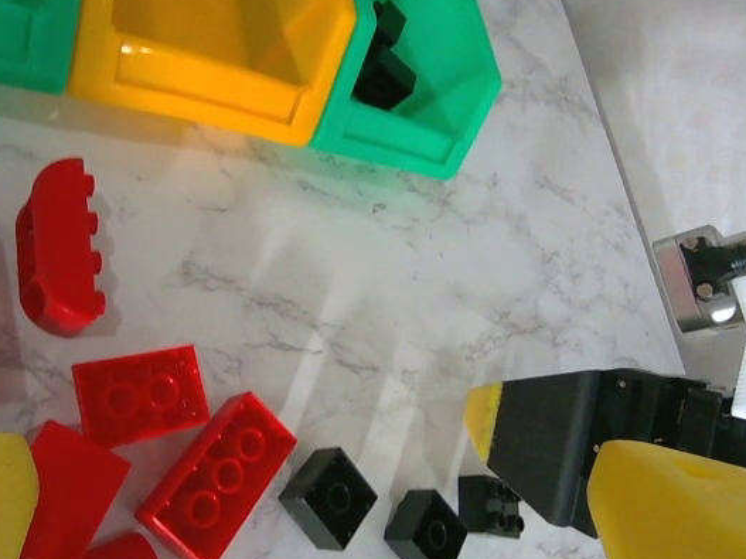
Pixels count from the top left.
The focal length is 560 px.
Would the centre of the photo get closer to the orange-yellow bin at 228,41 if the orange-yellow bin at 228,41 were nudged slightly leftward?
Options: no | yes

no

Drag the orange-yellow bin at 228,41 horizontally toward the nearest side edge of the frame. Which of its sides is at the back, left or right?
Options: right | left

right

